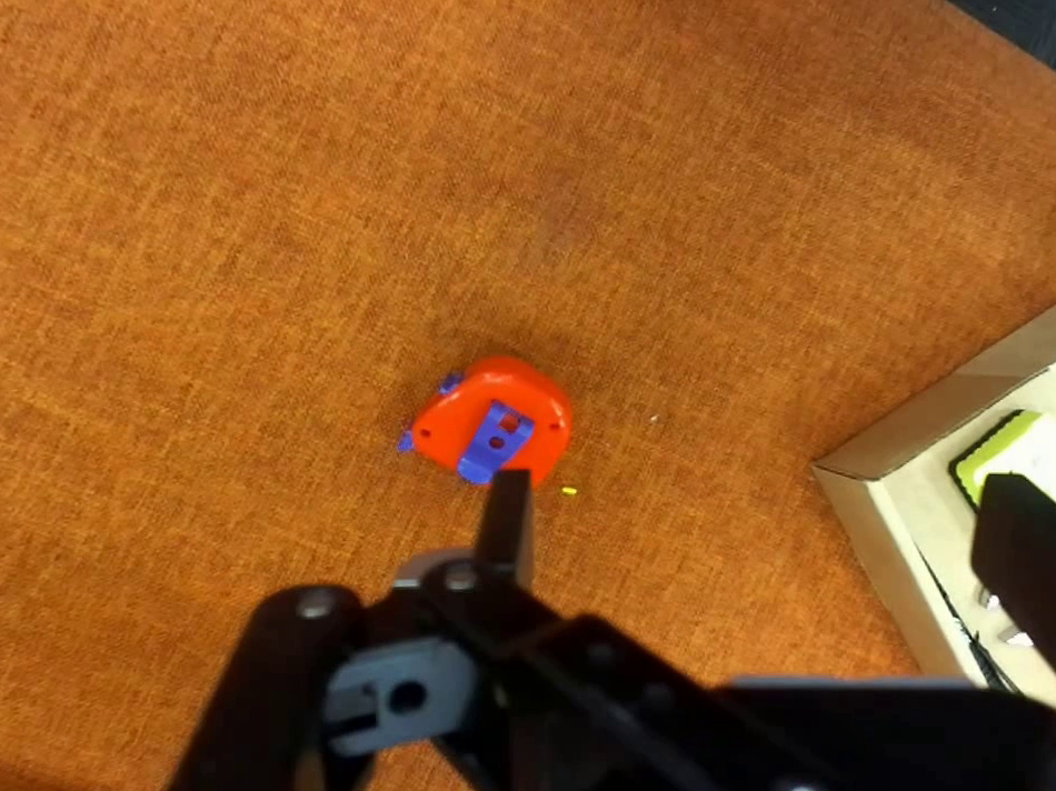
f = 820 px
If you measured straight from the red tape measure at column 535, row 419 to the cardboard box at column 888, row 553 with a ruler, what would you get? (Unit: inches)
6.6 in.
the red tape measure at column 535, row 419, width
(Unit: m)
0.056 m.
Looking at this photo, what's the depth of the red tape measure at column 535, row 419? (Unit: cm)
33.1 cm.
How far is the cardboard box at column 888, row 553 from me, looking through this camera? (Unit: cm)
36.3 cm.
